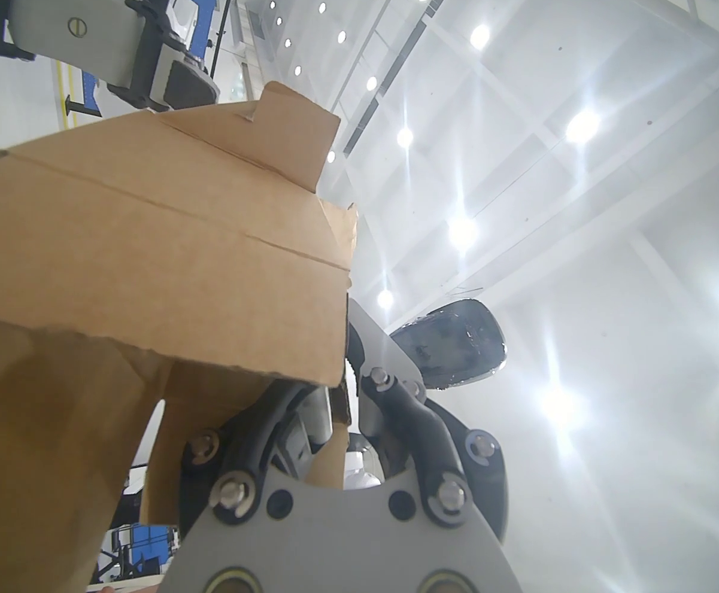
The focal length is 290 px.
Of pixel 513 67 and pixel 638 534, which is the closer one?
pixel 638 534

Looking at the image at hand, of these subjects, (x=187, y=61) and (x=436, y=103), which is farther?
(x=436, y=103)

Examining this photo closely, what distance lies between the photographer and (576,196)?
3943mm

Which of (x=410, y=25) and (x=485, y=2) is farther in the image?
(x=410, y=25)

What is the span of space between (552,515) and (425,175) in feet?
16.968

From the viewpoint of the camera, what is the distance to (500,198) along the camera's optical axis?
443.1 cm

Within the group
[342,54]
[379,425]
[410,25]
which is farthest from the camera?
[342,54]

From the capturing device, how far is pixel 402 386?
0.089 m

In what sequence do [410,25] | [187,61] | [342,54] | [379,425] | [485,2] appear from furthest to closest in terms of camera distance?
[342,54] > [410,25] > [485,2] > [187,61] > [379,425]

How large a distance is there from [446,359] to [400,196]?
16.654 ft

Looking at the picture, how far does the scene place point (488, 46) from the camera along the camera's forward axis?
4160 millimetres

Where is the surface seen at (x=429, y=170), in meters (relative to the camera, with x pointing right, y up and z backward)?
(1.185, 2.126, -4.912)

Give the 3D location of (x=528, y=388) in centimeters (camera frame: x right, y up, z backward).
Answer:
(231.4, -125.3, -394.2)

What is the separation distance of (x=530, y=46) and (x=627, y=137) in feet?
5.933

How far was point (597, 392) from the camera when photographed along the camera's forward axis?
3.539 meters

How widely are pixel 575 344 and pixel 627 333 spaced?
57.3cm

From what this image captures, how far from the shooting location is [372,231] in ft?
18.097

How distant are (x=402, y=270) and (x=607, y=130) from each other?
339.7cm

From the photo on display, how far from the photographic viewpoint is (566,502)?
10.956ft

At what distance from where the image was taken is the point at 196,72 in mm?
118

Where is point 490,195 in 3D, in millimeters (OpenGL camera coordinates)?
(2002, 1542, -4472)

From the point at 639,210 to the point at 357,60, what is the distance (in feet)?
17.391

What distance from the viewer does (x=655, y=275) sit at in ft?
11.102
